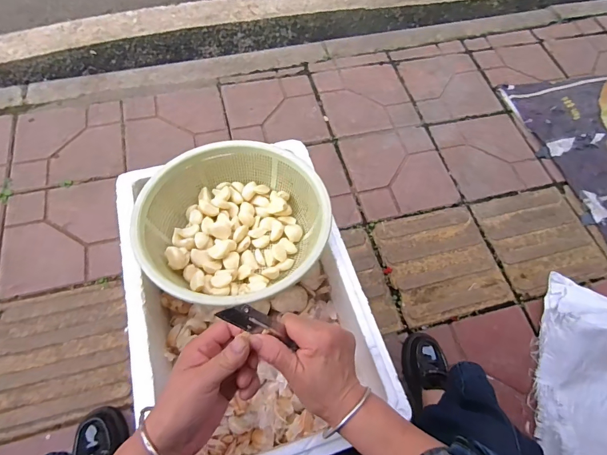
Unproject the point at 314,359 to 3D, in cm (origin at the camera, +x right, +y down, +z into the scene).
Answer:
(1.1, 12.2, 34.2)

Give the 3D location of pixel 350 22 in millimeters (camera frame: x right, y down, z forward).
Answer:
(193, -820, 1503)

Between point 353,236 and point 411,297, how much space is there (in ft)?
0.72

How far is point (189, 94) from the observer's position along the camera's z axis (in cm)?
122.4

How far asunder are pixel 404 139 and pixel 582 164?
563 millimetres

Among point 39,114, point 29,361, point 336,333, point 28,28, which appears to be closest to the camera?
point 336,333

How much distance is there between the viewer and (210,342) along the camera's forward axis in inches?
13.90

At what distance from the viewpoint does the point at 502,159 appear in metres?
1.14

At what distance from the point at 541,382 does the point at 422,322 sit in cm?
28.9

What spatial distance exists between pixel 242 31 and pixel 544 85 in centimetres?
111.3

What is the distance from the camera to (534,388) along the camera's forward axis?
2.711 ft

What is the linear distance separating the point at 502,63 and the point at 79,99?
1445 millimetres

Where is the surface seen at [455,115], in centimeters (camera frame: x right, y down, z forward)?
(50.1, -36.8, 121.2)

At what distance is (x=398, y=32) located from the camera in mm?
1398

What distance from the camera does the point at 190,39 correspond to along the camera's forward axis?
141.9 cm

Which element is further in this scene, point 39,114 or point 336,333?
point 39,114

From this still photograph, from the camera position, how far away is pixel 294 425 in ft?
1.67

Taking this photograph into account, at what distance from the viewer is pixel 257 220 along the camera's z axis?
591 mm

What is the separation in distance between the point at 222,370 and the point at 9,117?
125.0cm

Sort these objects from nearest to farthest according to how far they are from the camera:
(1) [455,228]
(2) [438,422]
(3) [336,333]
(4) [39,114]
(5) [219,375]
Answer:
(5) [219,375] < (3) [336,333] < (2) [438,422] < (1) [455,228] < (4) [39,114]

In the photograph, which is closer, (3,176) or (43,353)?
(43,353)

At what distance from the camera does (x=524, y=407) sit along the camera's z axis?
0.81m

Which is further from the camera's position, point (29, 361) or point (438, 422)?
point (29, 361)
